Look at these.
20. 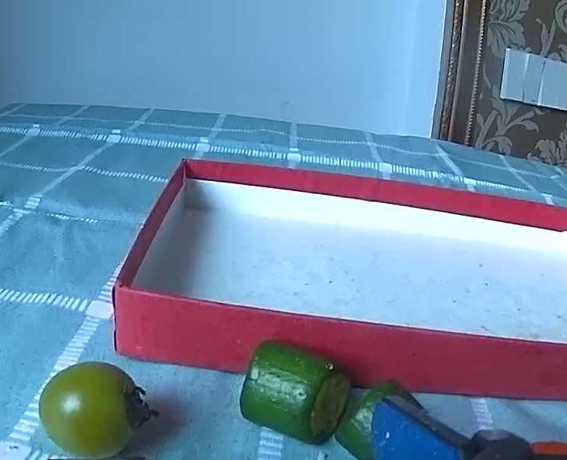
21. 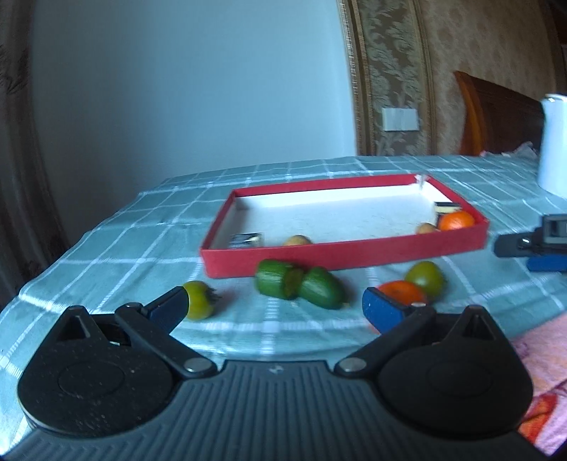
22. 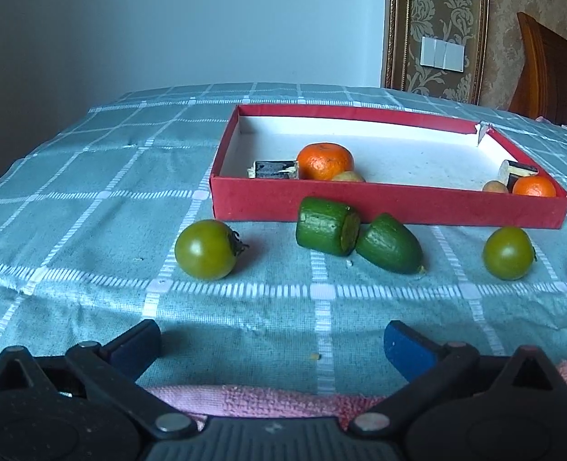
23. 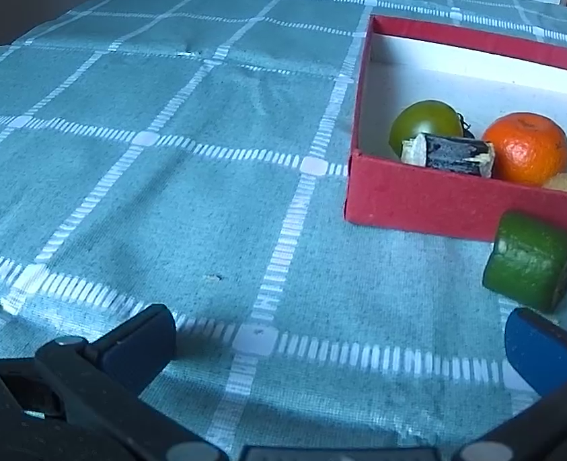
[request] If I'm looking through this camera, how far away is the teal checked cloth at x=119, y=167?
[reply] about 23 cm
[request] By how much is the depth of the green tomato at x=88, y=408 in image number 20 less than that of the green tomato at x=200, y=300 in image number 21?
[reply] 3 cm
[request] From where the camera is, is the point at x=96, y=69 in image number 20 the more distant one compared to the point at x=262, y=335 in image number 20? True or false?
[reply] true
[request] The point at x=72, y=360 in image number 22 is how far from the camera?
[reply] about 8 cm
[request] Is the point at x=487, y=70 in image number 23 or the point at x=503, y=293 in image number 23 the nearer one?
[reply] the point at x=503, y=293 in image number 23
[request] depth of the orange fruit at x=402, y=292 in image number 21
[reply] about 16 cm
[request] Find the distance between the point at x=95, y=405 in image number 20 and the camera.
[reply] about 17 cm
